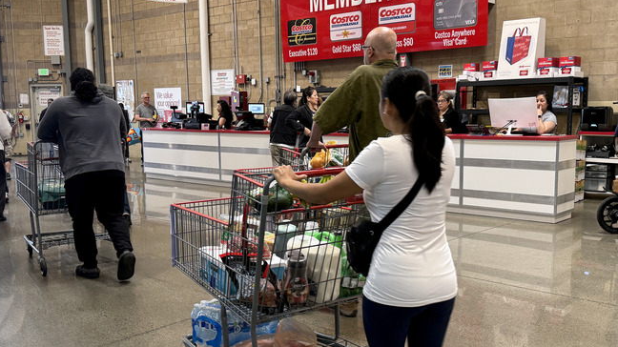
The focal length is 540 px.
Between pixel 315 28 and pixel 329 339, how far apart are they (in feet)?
27.6

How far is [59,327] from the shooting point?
342cm

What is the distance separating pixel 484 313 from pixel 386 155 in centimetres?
233

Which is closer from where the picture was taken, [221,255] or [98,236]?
[221,255]

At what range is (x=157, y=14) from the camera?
14.0 meters

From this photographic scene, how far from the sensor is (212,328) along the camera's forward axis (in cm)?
271

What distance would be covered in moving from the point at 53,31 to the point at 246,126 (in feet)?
28.3

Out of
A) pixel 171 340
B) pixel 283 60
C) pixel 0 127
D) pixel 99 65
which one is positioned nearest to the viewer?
pixel 171 340

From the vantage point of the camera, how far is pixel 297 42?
10.9 meters

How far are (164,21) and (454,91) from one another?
8.27m

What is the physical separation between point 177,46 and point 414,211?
12.9 metres

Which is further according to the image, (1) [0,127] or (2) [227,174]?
(2) [227,174]

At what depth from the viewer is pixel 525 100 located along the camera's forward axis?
6227mm

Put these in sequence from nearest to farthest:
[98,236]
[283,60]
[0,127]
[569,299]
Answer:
1. [569,299]
2. [98,236]
3. [0,127]
4. [283,60]

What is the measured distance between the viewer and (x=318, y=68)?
1096 cm

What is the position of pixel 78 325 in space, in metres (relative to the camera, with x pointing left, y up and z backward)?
(1.46, -0.96, -3.45)

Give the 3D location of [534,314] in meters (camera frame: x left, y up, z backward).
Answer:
(-1.46, -0.91, -3.56)

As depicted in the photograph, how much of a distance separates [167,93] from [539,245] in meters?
11.0

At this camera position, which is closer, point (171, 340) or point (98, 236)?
point (171, 340)

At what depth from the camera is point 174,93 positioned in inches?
550

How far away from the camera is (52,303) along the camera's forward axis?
3.84 metres

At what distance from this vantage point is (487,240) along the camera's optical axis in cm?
546

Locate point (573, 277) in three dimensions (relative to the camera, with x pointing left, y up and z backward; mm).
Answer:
(-2070, -816, -4301)
